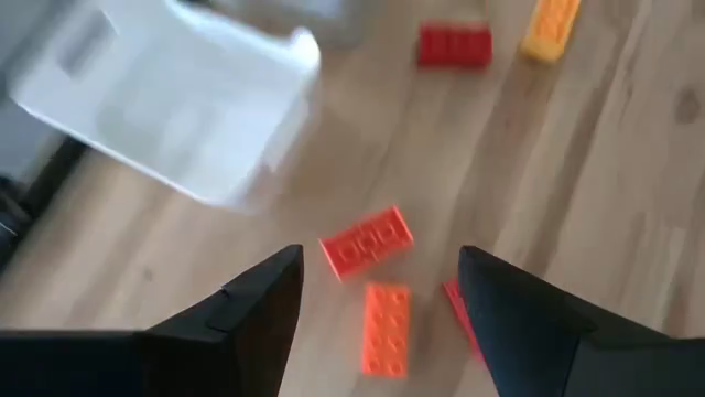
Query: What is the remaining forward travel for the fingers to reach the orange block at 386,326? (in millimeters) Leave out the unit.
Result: 114
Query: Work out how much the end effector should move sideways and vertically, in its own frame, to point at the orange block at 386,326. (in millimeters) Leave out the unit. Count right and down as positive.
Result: [12, 117]
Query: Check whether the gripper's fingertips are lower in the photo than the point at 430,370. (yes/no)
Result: no
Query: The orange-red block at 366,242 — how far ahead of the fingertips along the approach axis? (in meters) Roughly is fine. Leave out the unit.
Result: 0.15
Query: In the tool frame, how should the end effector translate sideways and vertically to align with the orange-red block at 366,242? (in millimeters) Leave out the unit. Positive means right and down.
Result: [-2, 67]
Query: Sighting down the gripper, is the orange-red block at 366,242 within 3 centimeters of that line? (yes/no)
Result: no
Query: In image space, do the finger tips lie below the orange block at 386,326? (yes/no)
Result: no
